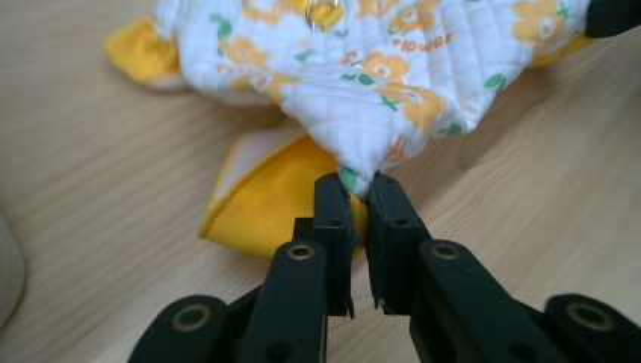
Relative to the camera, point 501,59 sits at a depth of 130 mm.
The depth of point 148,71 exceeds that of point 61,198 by 31 mm.
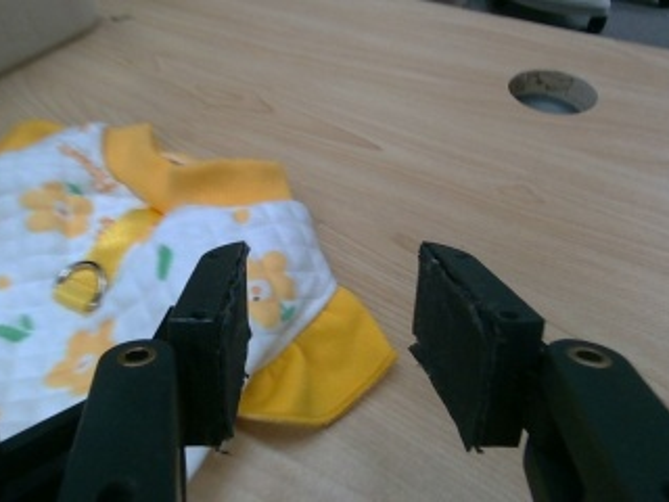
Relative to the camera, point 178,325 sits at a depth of 70 mm.
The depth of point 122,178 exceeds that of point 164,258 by 45 mm.
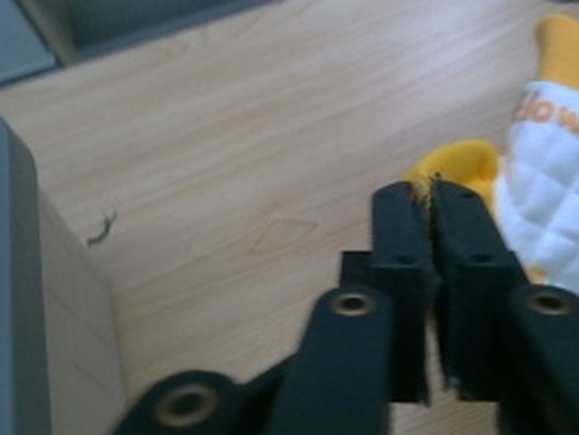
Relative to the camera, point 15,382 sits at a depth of 116 mm.
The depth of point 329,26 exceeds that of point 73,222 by 63 mm.
